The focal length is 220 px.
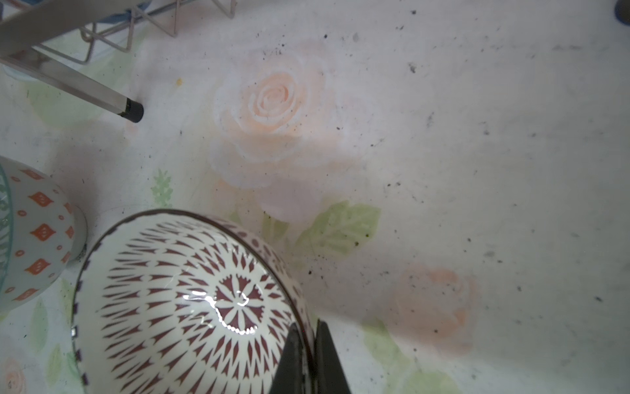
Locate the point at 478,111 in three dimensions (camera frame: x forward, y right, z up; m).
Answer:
(0.114, 0.088, 0.047)

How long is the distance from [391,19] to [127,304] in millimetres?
208

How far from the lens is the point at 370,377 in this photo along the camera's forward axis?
0.12 meters

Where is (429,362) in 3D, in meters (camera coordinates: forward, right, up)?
(0.115, 0.063, -0.075)

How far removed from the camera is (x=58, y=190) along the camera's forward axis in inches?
6.91

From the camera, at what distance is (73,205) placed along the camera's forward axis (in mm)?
204

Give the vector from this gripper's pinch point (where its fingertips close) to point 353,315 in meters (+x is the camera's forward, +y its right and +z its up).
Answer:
(0.033, 0.027, -0.007)

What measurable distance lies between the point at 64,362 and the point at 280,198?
0.840 feet

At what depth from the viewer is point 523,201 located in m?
0.11

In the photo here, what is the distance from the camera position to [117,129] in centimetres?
19.5

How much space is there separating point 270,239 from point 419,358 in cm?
10.5

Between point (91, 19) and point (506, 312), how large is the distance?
8.70 inches

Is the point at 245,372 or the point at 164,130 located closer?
the point at 245,372

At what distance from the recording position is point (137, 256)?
112mm

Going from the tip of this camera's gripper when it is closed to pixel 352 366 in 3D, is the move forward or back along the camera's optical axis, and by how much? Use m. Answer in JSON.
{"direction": "forward", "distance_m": 0.032}

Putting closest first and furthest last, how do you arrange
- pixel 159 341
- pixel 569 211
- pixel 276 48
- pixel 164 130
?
pixel 569 211 < pixel 159 341 < pixel 276 48 < pixel 164 130

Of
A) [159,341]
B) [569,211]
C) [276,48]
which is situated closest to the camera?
[569,211]

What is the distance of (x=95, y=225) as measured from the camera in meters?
0.20

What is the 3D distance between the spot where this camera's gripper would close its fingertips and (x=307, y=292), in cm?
4.2

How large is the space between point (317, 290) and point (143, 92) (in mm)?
210

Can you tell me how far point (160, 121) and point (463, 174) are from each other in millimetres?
219

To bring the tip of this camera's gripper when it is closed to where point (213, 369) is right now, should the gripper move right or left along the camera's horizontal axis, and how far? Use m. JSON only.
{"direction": "left", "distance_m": 0.053}

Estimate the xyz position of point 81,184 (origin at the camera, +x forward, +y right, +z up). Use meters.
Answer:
(0.206, -0.213, 0.022)

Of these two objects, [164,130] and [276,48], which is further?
[164,130]

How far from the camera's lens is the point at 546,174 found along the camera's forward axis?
10.5cm

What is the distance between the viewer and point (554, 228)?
10.3cm

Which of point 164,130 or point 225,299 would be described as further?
point 164,130
